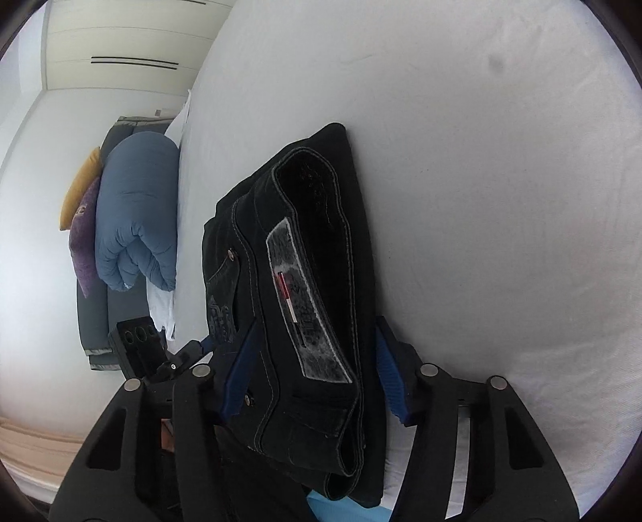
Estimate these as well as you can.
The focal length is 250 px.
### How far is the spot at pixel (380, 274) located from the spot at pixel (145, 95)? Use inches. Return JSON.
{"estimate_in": 141.2}

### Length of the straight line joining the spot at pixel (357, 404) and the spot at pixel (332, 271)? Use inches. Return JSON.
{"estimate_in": 2.5}

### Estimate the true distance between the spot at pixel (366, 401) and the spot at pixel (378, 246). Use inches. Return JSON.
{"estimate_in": 2.9}

